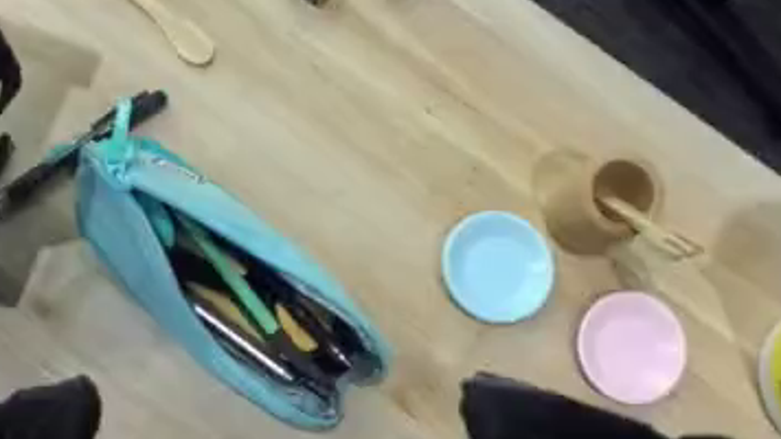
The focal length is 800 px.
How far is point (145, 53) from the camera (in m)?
0.567
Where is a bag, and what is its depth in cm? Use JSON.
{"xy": [205, 264], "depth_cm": 51.6}
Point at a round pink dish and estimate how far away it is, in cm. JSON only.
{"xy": [628, 332], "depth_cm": 56.6}
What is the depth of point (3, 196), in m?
0.536
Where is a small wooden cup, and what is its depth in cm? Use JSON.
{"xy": [575, 176], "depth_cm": 54.3}
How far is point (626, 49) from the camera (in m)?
1.566
